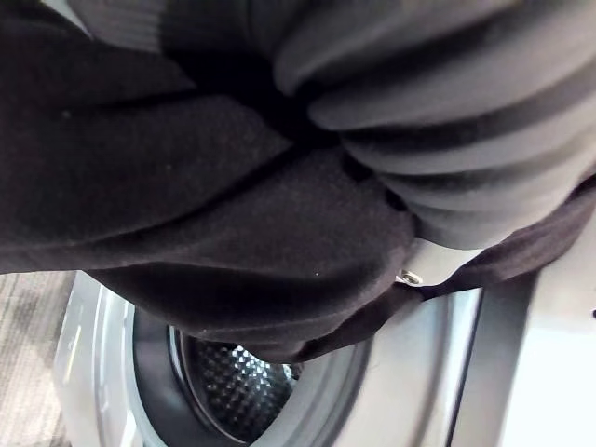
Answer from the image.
Question: For the log: distance between point 56,199 and point 98,382?
A: 396 mm
B: 657 mm
Answer: A

Question: What's the distance between point 208,137 and point 364,128?
A: 62 mm
B: 21 mm
C: 106 mm
D: 36 mm
Answer: D

Question: Which is the more distant of point 208,137 and point 98,382?
A: point 208,137
B: point 98,382
Answer: B

